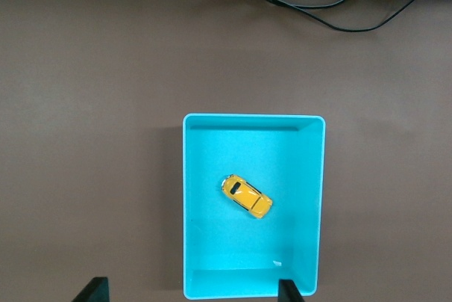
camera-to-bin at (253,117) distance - 0.489 metres.
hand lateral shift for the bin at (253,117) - Right: 0.078 metres.
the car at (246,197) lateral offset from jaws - Right: 0.073 metres.
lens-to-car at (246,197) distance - 0.544 metres.
